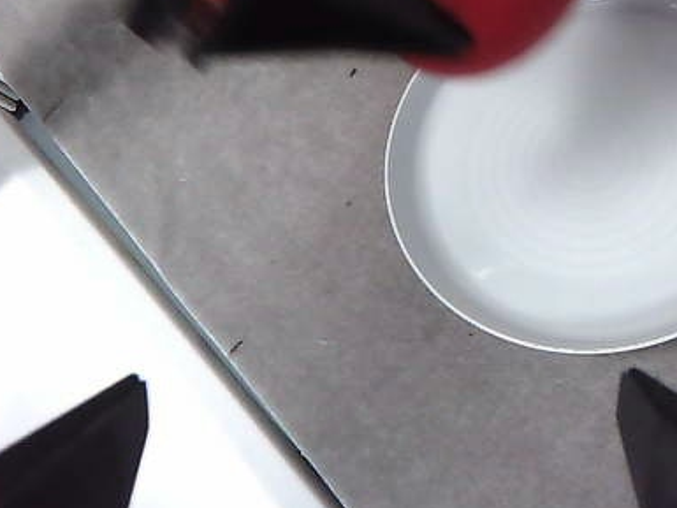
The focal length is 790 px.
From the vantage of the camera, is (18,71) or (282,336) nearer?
(282,336)

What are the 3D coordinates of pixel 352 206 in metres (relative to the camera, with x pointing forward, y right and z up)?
(0.401, 0.007, 0.024)

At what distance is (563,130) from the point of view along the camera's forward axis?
1.179 ft

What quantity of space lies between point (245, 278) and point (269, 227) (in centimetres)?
2.9

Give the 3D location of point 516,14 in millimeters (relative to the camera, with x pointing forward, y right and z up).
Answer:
(230, 53, 71)

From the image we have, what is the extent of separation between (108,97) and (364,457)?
28.3cm

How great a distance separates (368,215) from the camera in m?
0.40

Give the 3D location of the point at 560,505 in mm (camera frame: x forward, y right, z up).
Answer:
(316, 88, -99)

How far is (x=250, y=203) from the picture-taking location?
42.8 cm

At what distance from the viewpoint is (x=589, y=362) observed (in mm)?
327

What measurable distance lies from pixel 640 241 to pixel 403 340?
0.11 meters

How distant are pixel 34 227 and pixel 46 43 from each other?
0.14 metres

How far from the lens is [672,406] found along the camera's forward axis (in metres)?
0.10

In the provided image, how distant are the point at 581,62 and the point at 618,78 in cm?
2.0

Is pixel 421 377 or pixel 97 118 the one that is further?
pixel 97 118

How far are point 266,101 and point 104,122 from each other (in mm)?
114

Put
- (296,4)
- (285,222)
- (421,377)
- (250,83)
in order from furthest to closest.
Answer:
(250,83) → (285,222) → (421,377) → (296,4)

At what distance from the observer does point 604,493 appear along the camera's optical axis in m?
0.31

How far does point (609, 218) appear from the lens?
33.8 centimetres

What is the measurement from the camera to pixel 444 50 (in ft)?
0.78

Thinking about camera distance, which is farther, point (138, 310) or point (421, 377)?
point (138, 310)

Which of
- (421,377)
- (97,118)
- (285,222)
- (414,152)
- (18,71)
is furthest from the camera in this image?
(18,71)

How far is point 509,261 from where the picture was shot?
352mm
